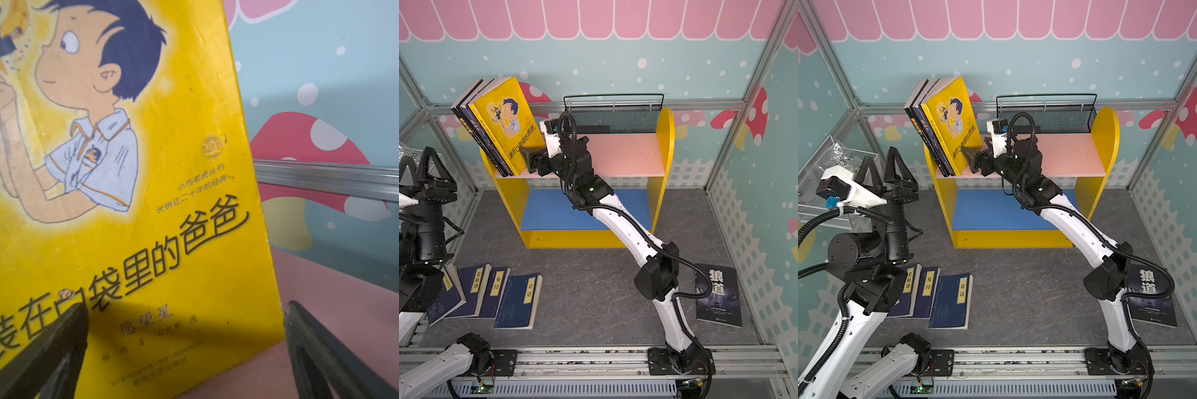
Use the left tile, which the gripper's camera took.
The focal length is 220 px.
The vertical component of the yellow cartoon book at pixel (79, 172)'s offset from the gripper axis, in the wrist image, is 5 cm up.
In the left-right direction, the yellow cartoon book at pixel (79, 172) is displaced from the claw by 4 cm left.
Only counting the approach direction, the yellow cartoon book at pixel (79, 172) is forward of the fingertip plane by 2 cm.
